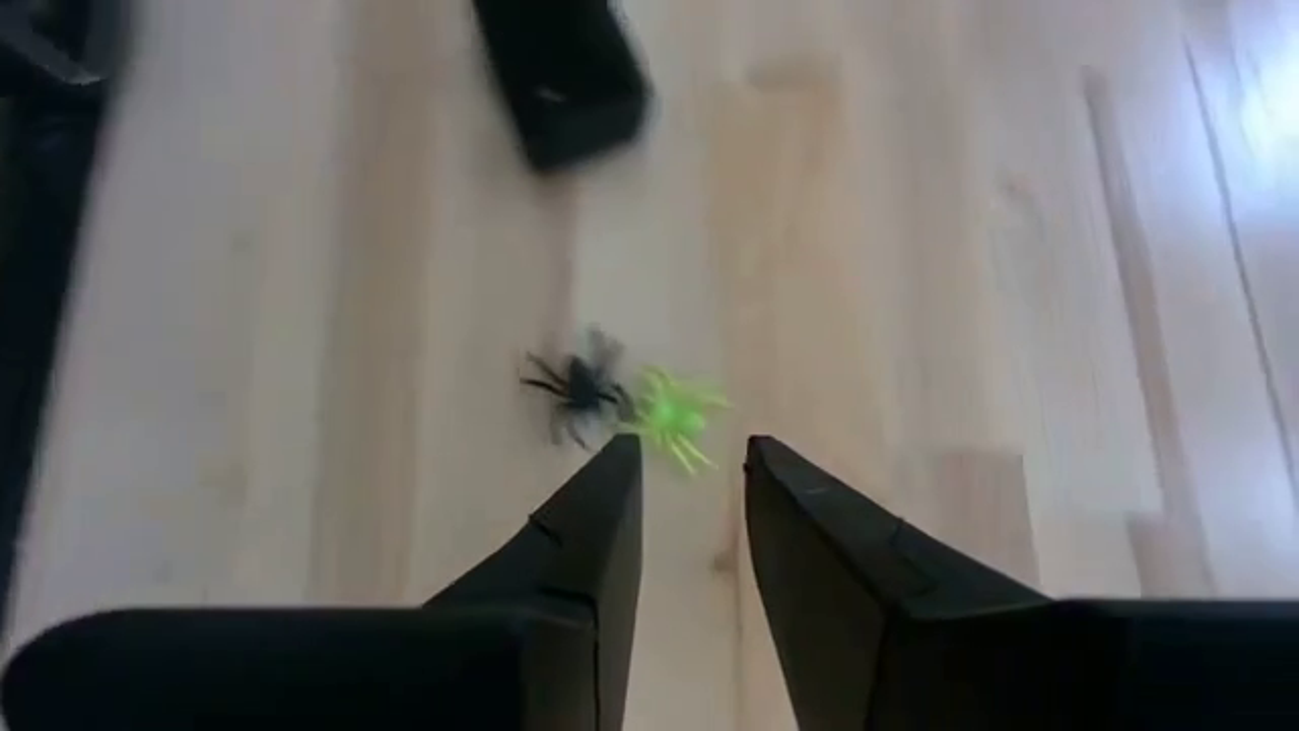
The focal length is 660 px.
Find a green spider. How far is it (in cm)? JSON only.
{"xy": [674, 405], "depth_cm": 18.9}
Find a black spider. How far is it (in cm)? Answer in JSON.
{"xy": [589, 392], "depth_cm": 18.7}
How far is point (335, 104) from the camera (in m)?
0.201
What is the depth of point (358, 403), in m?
0.181
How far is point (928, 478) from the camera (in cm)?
19.2
